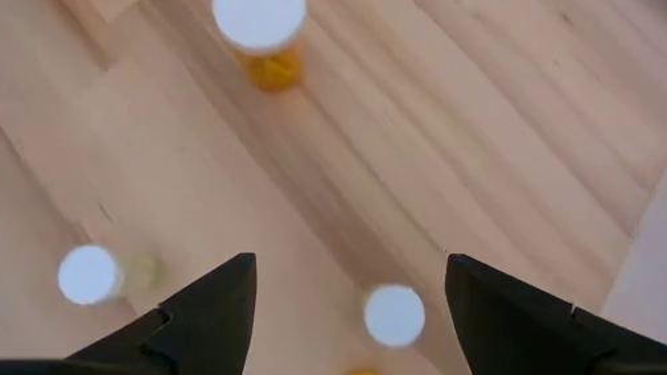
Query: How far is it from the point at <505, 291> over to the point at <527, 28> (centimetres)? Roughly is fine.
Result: 25
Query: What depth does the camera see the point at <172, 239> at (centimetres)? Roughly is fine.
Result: 25
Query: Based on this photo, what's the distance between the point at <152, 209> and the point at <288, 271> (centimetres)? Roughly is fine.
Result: 9
